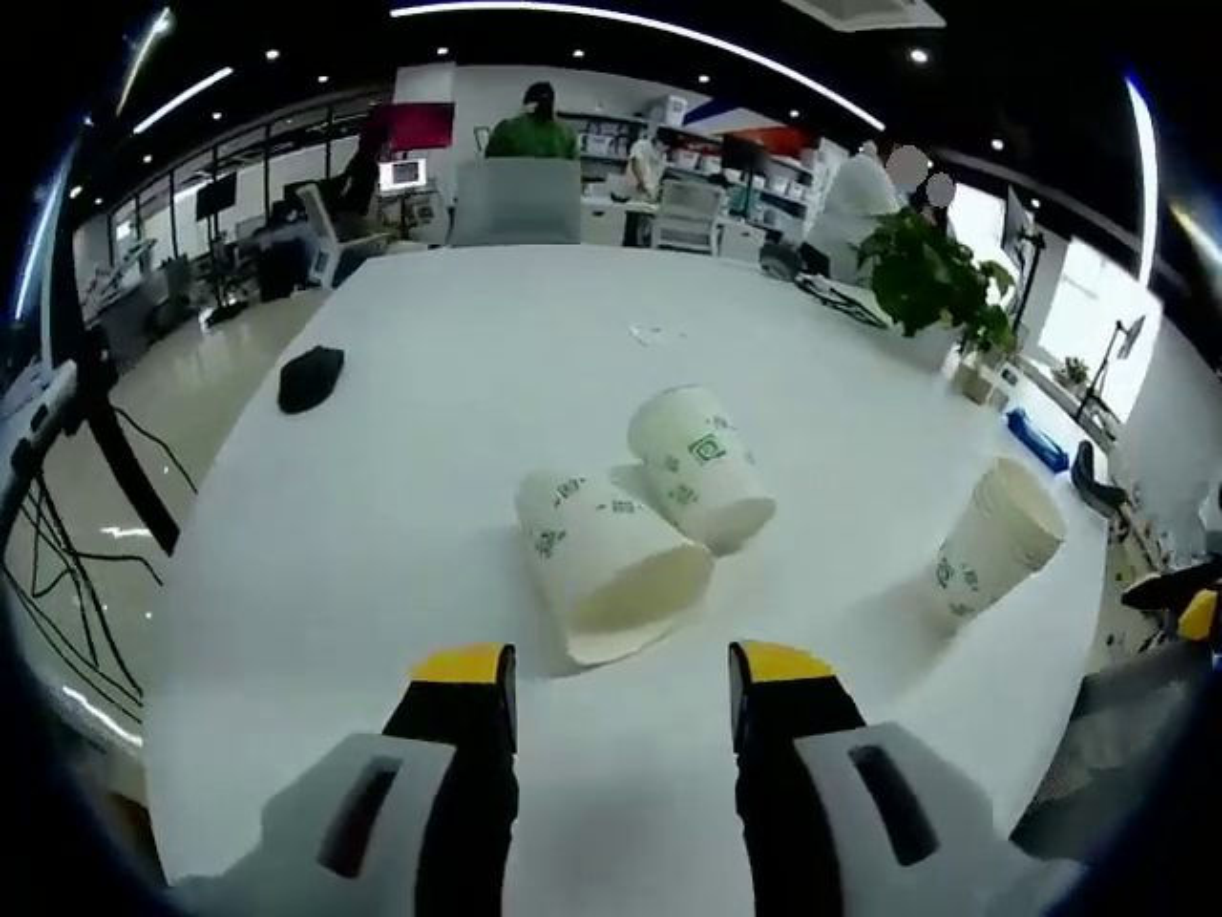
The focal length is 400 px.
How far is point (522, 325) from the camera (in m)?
0.47
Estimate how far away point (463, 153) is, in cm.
314.1
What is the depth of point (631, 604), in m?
0.16
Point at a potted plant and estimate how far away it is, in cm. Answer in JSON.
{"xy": [927, 277], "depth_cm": 51.9}
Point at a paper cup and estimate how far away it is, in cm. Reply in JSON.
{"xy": [617, 572], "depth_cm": 14.2}
